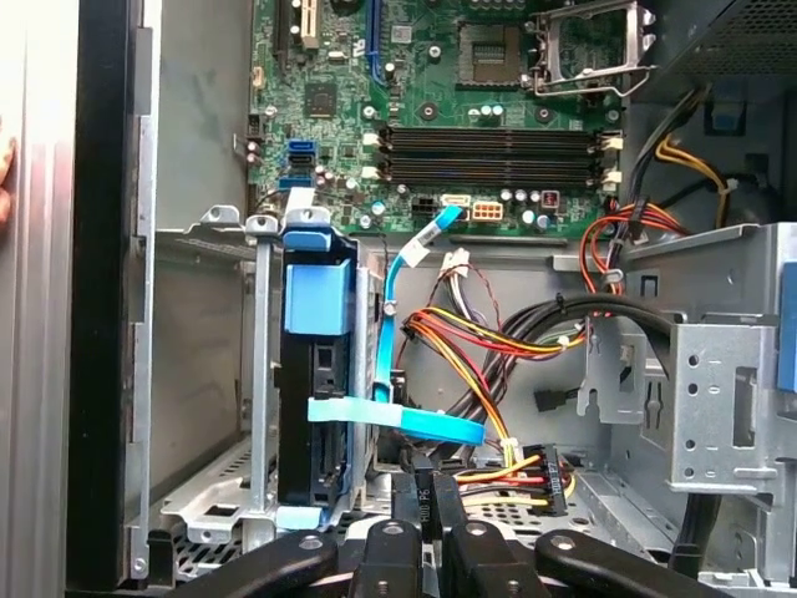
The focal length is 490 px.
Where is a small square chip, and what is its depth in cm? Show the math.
Position in the image: (319, 94)
Edge pixels: (320, 84), (320, 117)
Size in the image = 117 - 84 = 33 px
Real size ≈ 2.2 cm
Depth = focal length × real size / size in the image = 490 × 2.2 / 33 = 32.7 cm
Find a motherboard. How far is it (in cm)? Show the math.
Position in the image: (394, 106)
Edge pixels: (249, 119), (620, 119)
Size in the image = 620 - 249 = 371 px
Real size ≈ 24.2 cm
Depth = focal length × real size / size in the image = 490 × 24.2 / 371 = 32.0 cm
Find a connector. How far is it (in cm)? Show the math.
Position in the image: (486, 211)
Edge pixels: (471, 211), (503, 211)
Size in the image = 503 - 471 = 32 px
Real size ≈ 2.0 cm
Depth = focal length × real size / size in the image = 490 × 2.0 / 32 = 30.6 cm
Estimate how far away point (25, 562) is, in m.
0.36
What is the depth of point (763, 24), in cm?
23.3
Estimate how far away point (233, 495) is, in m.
0.22
